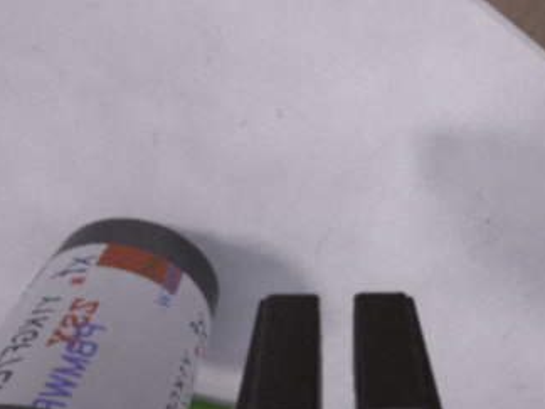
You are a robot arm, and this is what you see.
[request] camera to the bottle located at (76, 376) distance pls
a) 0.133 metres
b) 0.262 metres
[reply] a
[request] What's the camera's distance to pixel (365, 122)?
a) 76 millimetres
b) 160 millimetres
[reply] b
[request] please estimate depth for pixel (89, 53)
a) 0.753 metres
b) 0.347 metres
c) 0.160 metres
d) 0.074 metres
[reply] c
